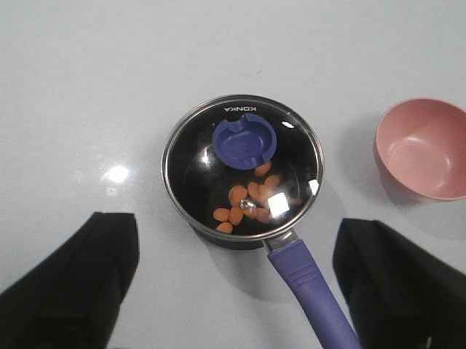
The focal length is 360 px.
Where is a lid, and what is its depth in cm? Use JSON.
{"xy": [243, 163], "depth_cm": 32.8}
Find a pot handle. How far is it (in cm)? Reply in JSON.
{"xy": [293, 262], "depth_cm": 34.1}
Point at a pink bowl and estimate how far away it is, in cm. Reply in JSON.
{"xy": [421, 132], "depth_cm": 47.8}
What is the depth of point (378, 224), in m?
0.100
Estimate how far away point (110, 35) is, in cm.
56.5
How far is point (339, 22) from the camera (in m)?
0.574
